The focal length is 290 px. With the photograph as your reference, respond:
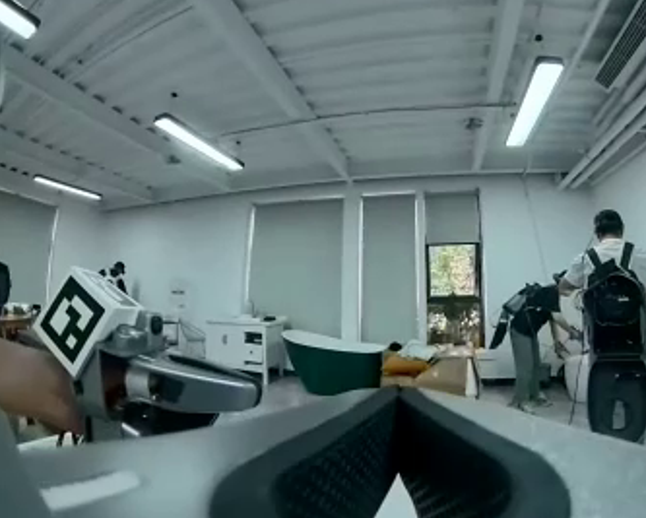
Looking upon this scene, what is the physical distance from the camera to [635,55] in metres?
0.694

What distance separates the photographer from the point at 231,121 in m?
2.171

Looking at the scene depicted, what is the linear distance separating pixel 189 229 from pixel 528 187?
3682mm

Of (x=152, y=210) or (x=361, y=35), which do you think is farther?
(x=152, y=210)

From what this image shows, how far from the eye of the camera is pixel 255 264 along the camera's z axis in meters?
3.154

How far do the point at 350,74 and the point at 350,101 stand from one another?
10.01 inches

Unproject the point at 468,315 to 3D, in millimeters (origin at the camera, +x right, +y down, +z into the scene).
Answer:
(1277, 517, 2356)

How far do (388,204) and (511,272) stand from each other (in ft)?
4.301

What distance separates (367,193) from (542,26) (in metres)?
2.043

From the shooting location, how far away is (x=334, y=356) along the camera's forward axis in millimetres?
2301

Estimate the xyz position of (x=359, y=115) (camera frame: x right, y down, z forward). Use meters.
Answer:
(0.226, -1.023, 1.954)

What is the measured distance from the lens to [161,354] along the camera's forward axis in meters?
0.278

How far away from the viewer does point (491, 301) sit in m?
2.225

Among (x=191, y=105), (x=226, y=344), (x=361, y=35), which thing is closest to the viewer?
(x=361, y=35)

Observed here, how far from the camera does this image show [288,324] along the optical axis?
292.2 cm

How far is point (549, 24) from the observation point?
34.29 inches

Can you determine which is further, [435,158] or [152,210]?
[152,210]

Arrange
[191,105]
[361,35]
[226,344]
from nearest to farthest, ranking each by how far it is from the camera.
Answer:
[361,35], [191,105], [226,344]

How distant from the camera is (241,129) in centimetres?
227.5

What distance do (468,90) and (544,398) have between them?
2311mm

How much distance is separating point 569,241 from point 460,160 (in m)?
1.227

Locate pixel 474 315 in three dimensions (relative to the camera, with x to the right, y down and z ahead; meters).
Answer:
(1.325, 0.517, 2.333)

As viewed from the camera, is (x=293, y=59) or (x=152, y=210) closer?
(x=293, y=59)
